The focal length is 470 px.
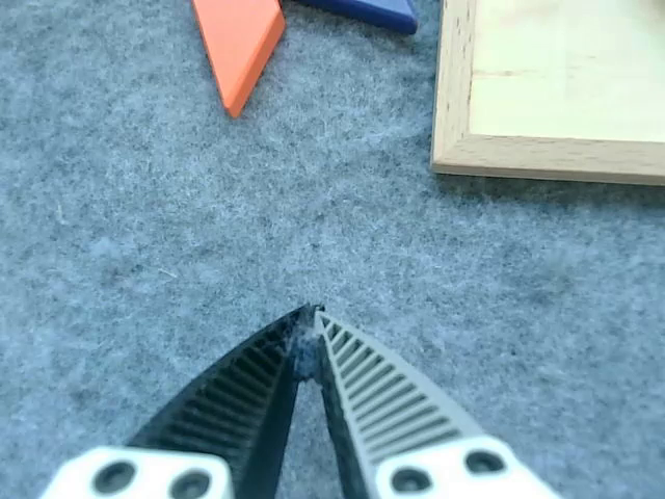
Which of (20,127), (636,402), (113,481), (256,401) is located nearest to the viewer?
(113,481)

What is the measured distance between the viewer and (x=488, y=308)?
0.131 metres

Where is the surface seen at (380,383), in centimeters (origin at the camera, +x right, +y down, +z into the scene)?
(1.0, 2.7, 9.5)

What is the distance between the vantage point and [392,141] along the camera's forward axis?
139mm

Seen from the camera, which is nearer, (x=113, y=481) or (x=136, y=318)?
(x=113, y=481)

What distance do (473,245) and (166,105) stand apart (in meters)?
0.102

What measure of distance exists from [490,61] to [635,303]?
78 mm

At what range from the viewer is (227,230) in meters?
0.140

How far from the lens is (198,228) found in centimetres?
14.1

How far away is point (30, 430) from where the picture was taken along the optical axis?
0.453 ft

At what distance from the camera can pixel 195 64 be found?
14.7 cm

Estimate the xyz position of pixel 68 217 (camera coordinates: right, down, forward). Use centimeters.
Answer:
(-8.1, -1.0, 14.5)

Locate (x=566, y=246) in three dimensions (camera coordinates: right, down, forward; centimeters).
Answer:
(6.5, -0.1, 13.1)

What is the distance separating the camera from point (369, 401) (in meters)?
0.090

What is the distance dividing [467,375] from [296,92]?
0.097 meters

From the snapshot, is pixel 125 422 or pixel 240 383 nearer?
pixel 240 383

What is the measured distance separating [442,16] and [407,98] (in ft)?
0.082

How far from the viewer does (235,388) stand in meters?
0.096

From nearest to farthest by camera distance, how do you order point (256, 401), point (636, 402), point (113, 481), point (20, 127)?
point (113, 481) → point (256, 401) → point (636, 402) → point (20, 127)

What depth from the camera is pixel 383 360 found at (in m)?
0.101

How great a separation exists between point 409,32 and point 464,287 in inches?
2.98

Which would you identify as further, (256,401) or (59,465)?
(59,465)

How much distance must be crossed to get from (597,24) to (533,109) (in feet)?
0.104
